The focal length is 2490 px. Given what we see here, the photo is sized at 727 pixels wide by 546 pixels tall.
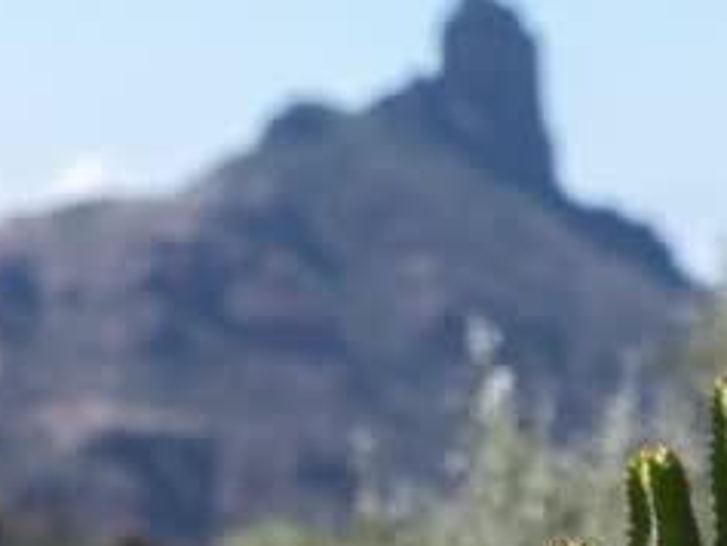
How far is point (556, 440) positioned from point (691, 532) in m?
15.2

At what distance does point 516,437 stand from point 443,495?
4055 millimetres

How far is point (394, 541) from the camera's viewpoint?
67.3ft

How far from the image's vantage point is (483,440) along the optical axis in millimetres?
18457

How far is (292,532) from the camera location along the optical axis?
887 inches

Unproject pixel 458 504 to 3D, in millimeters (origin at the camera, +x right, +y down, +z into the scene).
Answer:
(744, 1812, 19505)

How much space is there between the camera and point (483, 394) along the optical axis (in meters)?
18.8

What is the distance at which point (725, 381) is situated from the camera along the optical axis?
535 cm

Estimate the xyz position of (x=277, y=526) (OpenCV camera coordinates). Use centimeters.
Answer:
(-83, 245, 2415)

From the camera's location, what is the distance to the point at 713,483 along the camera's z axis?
5.29 m

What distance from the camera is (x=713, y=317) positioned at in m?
29.4

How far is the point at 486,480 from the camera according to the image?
60.0ft

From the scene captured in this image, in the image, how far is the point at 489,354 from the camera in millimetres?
19441

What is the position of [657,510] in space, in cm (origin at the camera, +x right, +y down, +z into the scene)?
(61, 50, 520)
